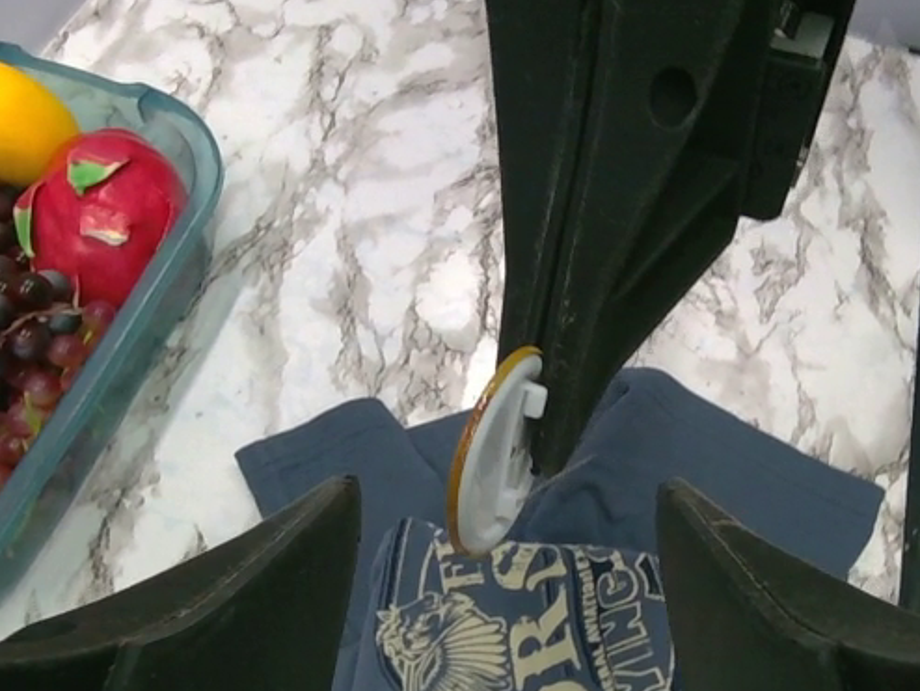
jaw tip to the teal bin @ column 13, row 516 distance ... 31 cm
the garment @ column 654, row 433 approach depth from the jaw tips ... 21 cm
